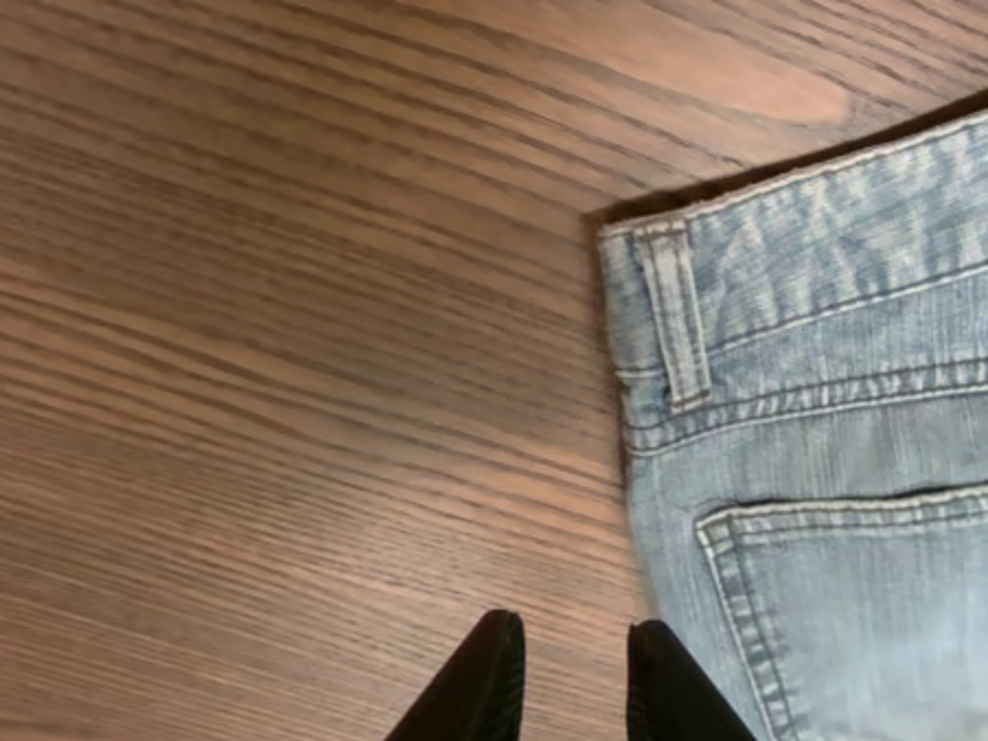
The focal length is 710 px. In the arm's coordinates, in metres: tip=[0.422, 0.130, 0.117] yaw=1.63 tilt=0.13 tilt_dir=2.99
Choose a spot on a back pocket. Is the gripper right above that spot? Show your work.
Back pocket: at (936, 612)
Where the gripper would land: (566, 376)
Gap right in the image: about 0.127 m
Gap up in the image: about -0.085 m
Image right, in the arm's axes = (cos(yaw), sin(yaw)) = (cos(1.63), sin(1.63)) = (-0.059, 0.998)
Image up, in the arm's axes = (-sin(yaw), cos(yaw)) = (-0.998, -0.059)
Move = gap right * image right + gap up * image up = 0.127 * (-0.059, 0.998) + (-0.085) * (-0.998, -0.059) = (0.077, 0.132) m
New position = tip + move = (0.422, 0.130) + (0.077, 0.132) = (0.499, 0.262) m
Length of the move = sqrt(0.077^2 + 0.132^2) = 0.153 m
Lined up (within 0.02 m)? 0.153 >= 0.02, so no
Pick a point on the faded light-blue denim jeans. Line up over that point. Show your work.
Faded light-blue denim jeans: at (945, 336)
Where the gripper would land: (566, 376)
Gap right in the image: about 0.112 m
Gap up in the image: about 0.013 m
Image right, in the arm's axes = (cos(yaw), sin(yaw)) = (cos(1.63), sin(1.63)) = (-0.059, 0.998)
Image up, in the arm's axes = (-sin(yaw), cos(yaw)) = (-0.998, -0.059)
Move = gap right * image right + gap up * image up = 0.112 * (-0.059, 0.998) + 0.013 * (-0.998, -0.059) = (-0.020, 0.111) m
New position = tip + move = (0.422, 0.130) + (-0.020, 0.111) = (0.402, 0.241) m
Length of the move = sqrt((-0.020)^2 + 0.111^2) = 0.113 m
Already lined up (within 0.02 m)? 0.113 >= 0.02, so no
